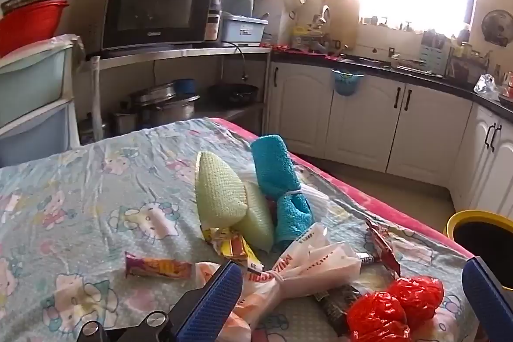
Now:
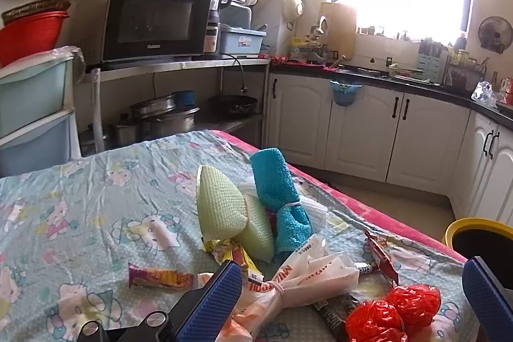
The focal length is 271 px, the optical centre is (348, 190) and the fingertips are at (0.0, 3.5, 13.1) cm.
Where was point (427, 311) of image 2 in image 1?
[430, 304]
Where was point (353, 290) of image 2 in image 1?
[355, 281]
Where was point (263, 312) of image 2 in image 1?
[262, 303]
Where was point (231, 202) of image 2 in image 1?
[230, 189]
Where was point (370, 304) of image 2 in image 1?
[372, 296]
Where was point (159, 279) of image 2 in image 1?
[157, 269]
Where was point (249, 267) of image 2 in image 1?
[248, 256]
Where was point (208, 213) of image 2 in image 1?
[207, 201]
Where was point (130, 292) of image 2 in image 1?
[127, 282]
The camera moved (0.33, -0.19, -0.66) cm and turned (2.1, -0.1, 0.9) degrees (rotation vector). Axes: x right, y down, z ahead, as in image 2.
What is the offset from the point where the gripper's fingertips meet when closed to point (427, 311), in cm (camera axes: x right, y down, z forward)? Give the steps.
Same point in image 1: (430, 304)
Lens distortion: too large to triangulate
Depth ≈ 22.5 cm
Right of the camera ≈ 7.3 cm
Down from the camera ≈ 11.2 cm
Offset = (right, down, depth) - fingertips = (7.3, 11.2, 22.5) - (0.0, 3.5, 13.1) = (7.3, 7.7, 9.4) cm
Is that point where the fingertips would close? no
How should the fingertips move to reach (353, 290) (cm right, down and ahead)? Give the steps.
Same point in image 1: (355, 281)
Lens distortion: small
With the camera's turn undone = (355, 281) rotated by (-2.1, 0.1, -0.9) degrees = (357, 292)
Disparity in x = 357 - 353 = 4 px, too small to triangulate
Depth ≈ 27.2 cm
Right of the camera ≈ 0.6 cm
Down from the camera ≈ 10.5 cm
Offset = (right, down, depth) - fingertips = (0.6, 10.5, 27.2) - (0.0, 3.5, 13.1) = (0.6, 7.0, 14.1) cm
Is that point where the fingertips would close? no
